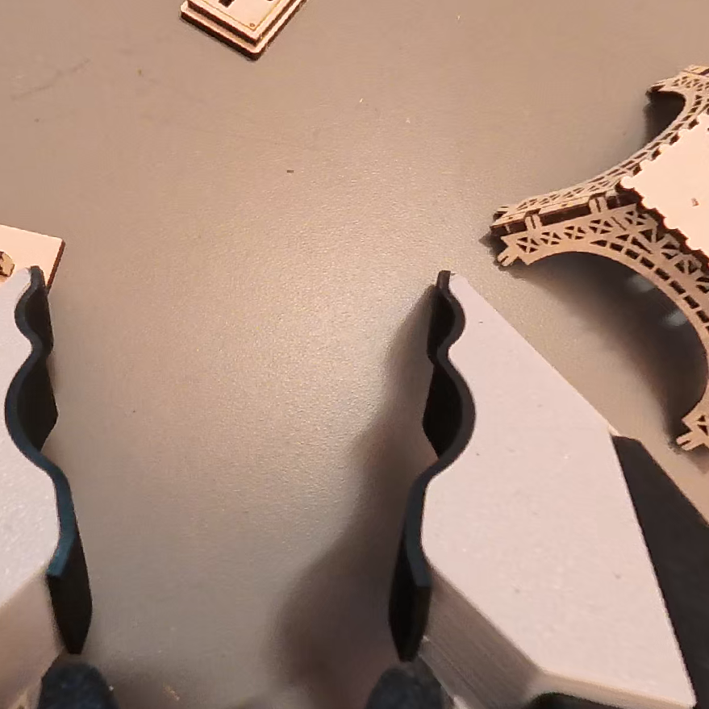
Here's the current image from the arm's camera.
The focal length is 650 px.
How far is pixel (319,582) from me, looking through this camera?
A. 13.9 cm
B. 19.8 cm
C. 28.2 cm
A
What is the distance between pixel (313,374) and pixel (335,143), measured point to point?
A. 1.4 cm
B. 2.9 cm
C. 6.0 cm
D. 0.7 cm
C
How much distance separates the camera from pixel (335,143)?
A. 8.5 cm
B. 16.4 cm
B
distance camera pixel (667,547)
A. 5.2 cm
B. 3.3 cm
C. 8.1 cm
C
